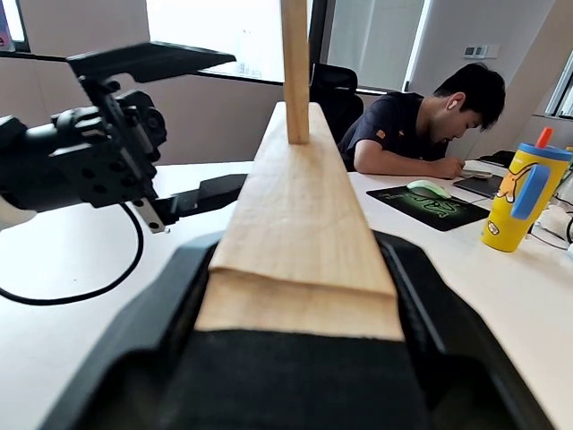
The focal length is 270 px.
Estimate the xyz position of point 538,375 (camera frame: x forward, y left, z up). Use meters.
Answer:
(0.299, -0.276, -0.167)

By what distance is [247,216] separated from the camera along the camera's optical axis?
0.277 feet

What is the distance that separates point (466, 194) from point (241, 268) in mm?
993

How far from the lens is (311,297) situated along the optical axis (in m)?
0.06

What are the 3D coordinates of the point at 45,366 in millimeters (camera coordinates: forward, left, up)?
(248, 228, -129)

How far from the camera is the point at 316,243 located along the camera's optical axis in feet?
0.25

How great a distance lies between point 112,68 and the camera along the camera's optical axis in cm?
13.7

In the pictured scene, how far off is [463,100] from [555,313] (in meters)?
0.83

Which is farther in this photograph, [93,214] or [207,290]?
[93,214]

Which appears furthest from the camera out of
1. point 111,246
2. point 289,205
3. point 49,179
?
point 111,246

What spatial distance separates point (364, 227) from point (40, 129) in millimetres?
186

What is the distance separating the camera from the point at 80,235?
429mm

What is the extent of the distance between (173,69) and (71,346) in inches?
11.17

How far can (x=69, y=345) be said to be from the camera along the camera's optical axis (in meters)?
0.27

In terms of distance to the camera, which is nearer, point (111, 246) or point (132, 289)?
point (132, 289)

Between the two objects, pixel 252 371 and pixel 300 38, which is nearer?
pixel 252 371

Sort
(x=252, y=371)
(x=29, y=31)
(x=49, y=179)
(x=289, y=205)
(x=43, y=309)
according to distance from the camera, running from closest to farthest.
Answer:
(x=252, y=371), (x=289, y=205), (x=49, y=179), (x=43, y=309), (x=29, y=31)

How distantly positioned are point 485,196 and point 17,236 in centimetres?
114.8

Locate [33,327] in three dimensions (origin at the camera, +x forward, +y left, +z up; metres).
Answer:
(0.281, 0.269, -0.105)

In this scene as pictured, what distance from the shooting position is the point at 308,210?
0.09m

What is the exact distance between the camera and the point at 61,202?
16.2cm

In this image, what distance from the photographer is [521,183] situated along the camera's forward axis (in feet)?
1.66

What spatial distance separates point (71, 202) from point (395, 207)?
67.1 cm
